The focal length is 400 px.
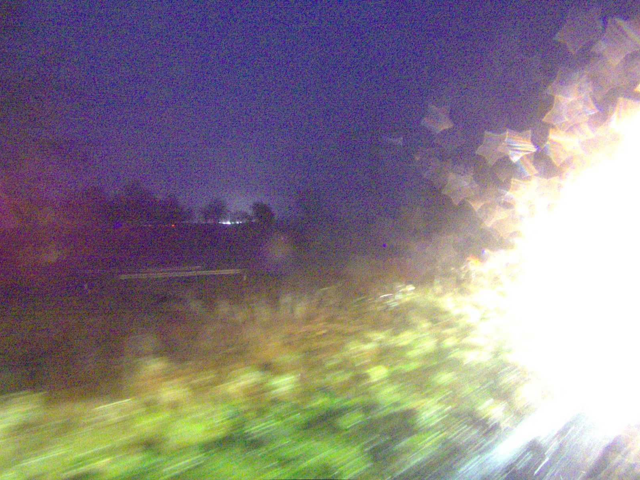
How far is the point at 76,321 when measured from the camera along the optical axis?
65.6 ft

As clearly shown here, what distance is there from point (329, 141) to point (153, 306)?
2885cm

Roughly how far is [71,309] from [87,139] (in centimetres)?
874

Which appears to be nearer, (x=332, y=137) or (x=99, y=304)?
(x=332, y=137)

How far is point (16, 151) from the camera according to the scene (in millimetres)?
19217

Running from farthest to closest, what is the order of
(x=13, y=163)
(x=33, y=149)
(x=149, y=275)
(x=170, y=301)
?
1. (x=170, y=301)
2. (x=149, y=275)
3. (x=13, y=163)
4. (x=33, y=149)

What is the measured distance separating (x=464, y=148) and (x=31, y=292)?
1272 inches

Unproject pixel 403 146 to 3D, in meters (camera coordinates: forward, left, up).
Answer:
(2.24, -0.47, 0.51)

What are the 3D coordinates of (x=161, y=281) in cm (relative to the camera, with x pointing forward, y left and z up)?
(3037, 1225, -311)

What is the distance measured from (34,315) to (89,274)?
58.4 ft

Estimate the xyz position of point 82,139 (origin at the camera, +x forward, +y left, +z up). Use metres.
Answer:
(21.80, 13.23, 5.37)

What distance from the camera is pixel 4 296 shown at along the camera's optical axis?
21.8m

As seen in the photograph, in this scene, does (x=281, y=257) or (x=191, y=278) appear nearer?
(x=191, y=278)

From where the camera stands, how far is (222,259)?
53977mm

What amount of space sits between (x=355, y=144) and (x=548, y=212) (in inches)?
1407

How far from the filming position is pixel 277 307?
51.8 ft

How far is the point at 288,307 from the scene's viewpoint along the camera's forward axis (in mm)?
15369

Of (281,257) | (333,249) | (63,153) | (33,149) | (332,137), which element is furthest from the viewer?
(333,249)

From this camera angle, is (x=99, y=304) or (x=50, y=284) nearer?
(x=99, y=304)

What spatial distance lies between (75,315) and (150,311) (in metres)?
7.45

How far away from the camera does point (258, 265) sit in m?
44.0

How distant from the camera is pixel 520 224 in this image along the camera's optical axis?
50.9 meters

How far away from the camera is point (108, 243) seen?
7725 cm
